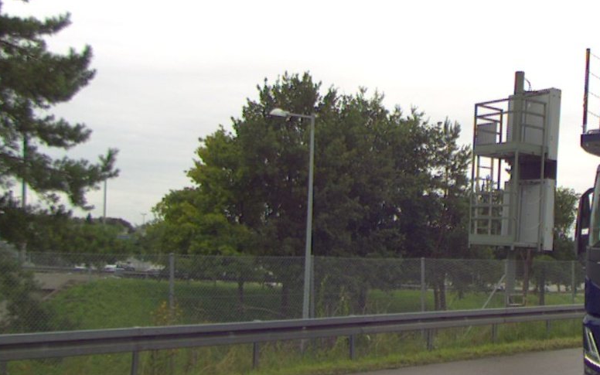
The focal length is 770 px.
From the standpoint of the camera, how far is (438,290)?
160 ft

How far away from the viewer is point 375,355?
13.3m

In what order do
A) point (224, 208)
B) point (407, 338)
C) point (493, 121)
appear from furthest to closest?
1. point (224, 208)
2. point (493, 121)
3. point (407, 338)

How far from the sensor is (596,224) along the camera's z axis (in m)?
8.83

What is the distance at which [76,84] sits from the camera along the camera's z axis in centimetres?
1556

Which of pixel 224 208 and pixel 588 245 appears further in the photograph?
pixel 224 208

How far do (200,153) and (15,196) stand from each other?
83.1ft

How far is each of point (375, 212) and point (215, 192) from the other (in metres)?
11.4

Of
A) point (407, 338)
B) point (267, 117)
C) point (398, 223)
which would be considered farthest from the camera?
point (398, 223)

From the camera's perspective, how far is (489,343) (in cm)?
1462

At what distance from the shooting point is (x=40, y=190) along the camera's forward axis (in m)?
14.9

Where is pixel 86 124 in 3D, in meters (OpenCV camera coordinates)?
(-4.21, -1.18, 15.87)

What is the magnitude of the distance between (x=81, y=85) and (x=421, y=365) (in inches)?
340

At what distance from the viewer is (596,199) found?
28.9 ft

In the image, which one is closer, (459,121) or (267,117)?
(267,117)

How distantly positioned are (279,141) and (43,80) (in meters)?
23.3

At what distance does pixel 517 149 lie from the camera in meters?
17.1

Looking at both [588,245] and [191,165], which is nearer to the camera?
[588,245]

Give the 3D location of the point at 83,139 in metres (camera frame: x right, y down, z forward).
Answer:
(-4.31, -0.90, 16.08)

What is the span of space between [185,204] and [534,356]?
27.6 meters

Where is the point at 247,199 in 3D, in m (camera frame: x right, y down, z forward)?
(-2.66, 0.63, 40.73)

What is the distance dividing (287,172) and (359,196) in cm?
524

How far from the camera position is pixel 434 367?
11.7 meters
